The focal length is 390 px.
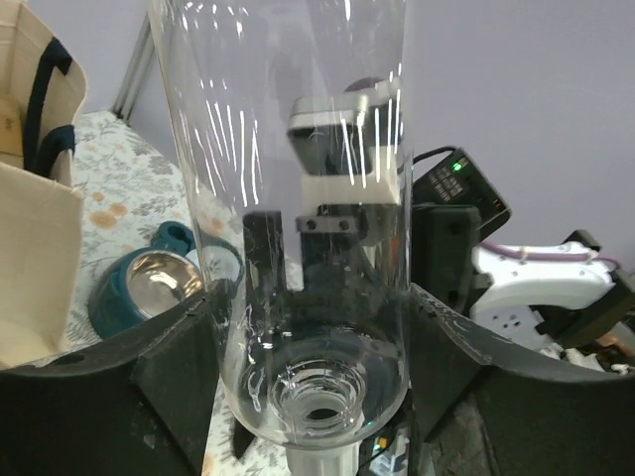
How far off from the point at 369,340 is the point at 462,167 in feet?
0.618

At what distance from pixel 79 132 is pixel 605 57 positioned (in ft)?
2.985

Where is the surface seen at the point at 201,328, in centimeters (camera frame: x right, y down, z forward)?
(-2.9, 2.2, 9.7)

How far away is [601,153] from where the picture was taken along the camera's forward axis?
0.635 m

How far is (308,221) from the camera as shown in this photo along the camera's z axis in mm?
100

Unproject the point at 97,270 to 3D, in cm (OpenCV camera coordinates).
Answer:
(-32.4, 4.2, 56.3)

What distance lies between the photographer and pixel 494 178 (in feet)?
2.276

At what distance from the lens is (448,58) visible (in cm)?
62.7

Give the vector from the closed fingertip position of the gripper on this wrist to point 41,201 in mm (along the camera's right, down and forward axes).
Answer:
(-224, -52, 162)

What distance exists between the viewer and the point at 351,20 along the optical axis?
0.086 m

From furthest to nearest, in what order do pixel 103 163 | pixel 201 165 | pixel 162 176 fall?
1. pixel 162 176
2. pixel 103 163
3. pixel 201 165

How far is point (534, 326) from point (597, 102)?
0.391 m

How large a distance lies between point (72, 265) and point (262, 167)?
35.0 cm

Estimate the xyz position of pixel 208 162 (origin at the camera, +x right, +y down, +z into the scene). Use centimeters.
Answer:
(-2.8, -2.0, 9.8)

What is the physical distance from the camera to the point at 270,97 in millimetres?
90

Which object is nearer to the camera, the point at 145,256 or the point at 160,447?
the point at 160,447

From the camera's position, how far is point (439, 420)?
7.4 centimetres

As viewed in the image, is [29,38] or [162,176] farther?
[162,176]

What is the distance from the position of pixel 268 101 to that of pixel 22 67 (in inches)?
20.76

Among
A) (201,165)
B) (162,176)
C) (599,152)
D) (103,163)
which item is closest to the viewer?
(201,165)

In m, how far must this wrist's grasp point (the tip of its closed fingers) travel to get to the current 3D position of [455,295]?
0.074

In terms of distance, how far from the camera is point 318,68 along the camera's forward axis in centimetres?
8.8

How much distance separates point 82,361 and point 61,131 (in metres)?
0.341

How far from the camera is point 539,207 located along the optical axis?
0.699m

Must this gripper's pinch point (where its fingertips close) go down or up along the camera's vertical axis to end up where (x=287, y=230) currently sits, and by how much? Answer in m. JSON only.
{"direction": "up", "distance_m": 0.022}

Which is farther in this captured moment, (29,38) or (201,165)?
(29,38)

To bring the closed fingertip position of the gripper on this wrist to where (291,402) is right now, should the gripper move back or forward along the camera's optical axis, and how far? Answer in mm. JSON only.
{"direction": "back", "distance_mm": 38}
